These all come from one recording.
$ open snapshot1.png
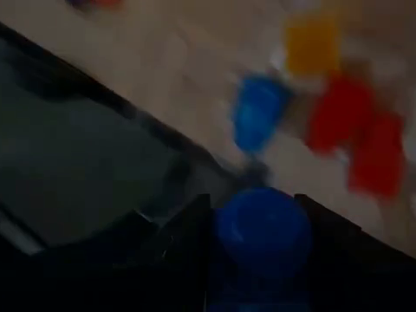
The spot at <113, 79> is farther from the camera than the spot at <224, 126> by 4.9 cm.
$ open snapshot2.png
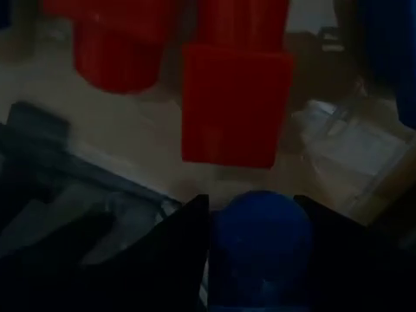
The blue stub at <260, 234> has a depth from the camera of 7.8 cm.
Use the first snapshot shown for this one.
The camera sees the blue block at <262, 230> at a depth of 7.5 cm.
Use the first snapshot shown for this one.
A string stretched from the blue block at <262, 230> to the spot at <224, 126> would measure 21.0 cm.
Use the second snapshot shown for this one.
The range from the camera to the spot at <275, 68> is 8.1 cm.
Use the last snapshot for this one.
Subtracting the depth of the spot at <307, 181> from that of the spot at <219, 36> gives -6.2 cm.
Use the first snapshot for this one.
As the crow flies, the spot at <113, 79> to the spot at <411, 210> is 32.3 cm.
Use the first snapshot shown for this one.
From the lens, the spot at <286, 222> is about 7.5 cm away.
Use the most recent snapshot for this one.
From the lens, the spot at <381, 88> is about 11.1 cm away.
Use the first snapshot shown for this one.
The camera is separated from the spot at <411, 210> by 22.1 cm.
